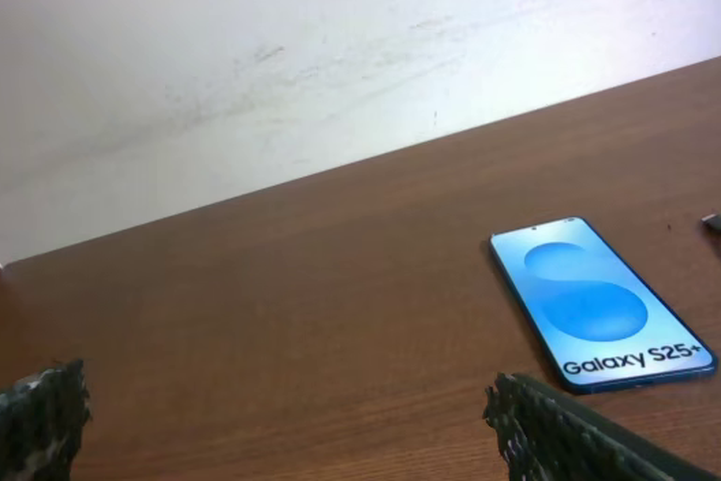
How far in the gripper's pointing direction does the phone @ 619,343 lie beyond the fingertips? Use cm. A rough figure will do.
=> 13
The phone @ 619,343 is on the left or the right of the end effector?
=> right
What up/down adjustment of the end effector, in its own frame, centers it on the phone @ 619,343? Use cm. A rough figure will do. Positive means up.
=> -10
